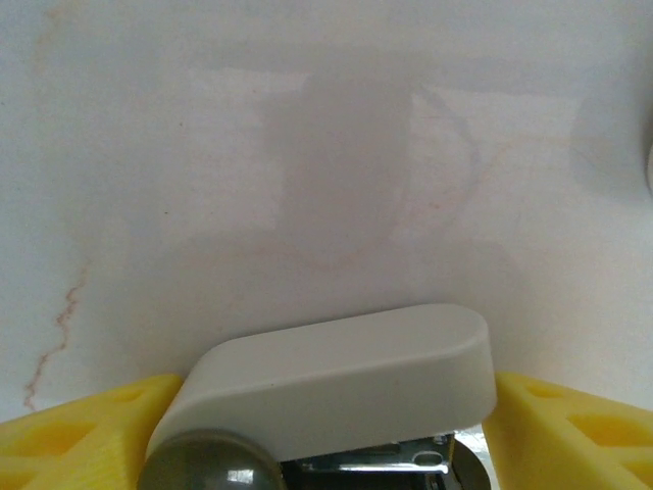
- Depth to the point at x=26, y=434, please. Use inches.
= 2.6
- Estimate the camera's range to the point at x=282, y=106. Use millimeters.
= 78
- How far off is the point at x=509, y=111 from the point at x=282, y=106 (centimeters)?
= 4.4
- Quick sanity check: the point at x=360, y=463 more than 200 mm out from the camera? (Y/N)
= N.
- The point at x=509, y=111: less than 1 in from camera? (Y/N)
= N.
